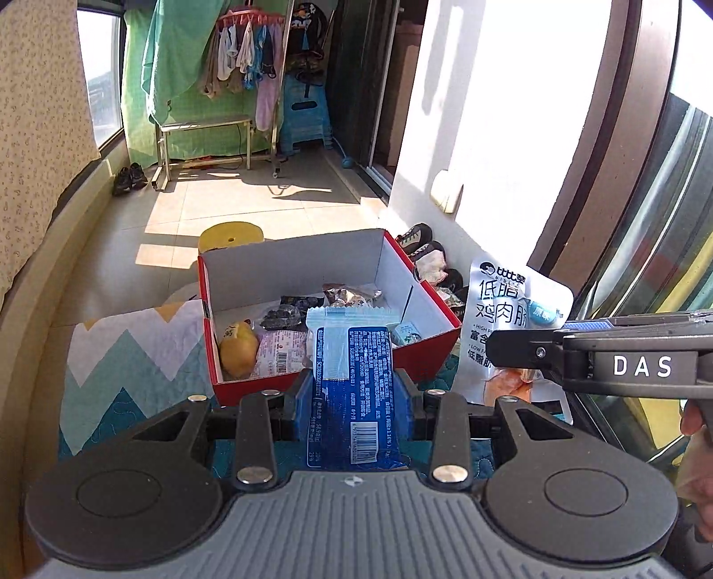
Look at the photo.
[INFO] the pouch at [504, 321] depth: 20.4 cm
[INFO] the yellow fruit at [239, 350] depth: 37.8 cm
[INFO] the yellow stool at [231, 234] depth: 94.1 cm
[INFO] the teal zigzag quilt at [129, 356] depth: 38.5 cm
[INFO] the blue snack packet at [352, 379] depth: 13.5 cm
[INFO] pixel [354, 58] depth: 152.8 cm
